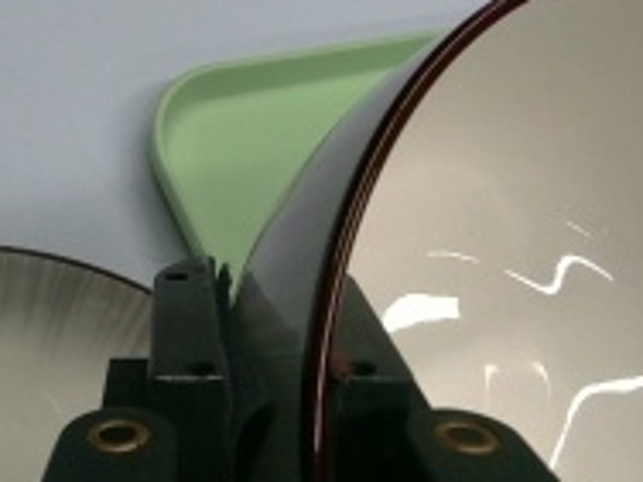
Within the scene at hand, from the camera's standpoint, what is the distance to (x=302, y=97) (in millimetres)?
283

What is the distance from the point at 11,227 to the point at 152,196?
0.154ft

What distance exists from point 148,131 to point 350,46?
0.092 metres

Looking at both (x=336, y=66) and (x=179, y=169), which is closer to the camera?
(x=179, y=169)

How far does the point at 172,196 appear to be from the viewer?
226 mm

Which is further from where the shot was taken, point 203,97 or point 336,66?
point 336,66

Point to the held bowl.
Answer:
[617,264]

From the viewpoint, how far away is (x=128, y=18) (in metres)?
0.260

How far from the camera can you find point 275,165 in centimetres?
26.1

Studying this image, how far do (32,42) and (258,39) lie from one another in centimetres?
8.8

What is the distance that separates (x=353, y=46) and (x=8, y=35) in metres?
0.129

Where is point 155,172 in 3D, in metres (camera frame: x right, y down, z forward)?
(-0.053, -0.022, 0.234)

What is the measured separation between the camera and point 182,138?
246 millimetres

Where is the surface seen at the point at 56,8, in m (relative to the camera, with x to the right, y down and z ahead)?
(-0.090, -0.080, 0.246)

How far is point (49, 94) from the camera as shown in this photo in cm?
22.9

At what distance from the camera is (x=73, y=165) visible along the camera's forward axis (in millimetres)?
222

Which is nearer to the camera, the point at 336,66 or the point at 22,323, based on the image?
the point at 22,323

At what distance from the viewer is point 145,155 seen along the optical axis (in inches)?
9.37
